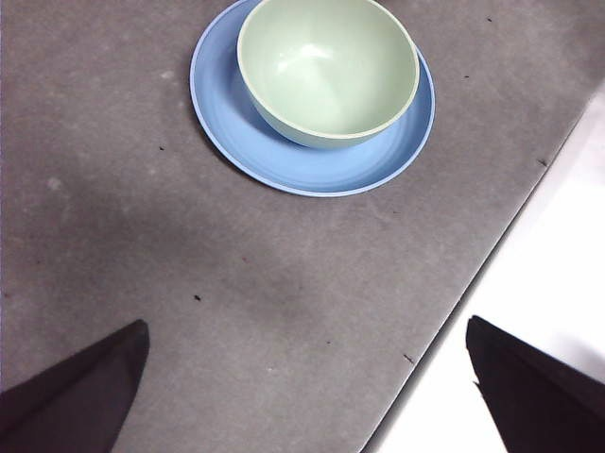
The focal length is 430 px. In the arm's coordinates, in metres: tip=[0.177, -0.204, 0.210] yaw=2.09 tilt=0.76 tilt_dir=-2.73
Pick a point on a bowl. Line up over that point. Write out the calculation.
Bowl: pixel (326, 66)
Going straight down, the gripper lands at: (284, 376)
Offset right in the picture ≈ 0.031 m
Offset up in the picture ≈ 0.256 m
Picture right, in the arm's axes = (cos(yaw), sin(yaw)) = (cos(2.09), sin(2.09)) = (-0.496, 0.868)
Picture up, in the arm's axes = (-sin(yaw), cos(yaw)) = (-0.868, -0.496)
Move = offset right * picture right + offset up * picture up = 0.031 * (-0.496, 0.868) + 0.256 * (-0.868, -0.496) = (-0.238, -0.100) m
Goal = tip + move = (0.177, -0.204) + (-0.238, -0.100) = (-0.061, -0.304) m
Distance to move = sqrt((-0.238)^2 + (-0.100)^2) = 0.258 m
Lined up already (within 0.02 m)? 0.258 >= 0.02, so no
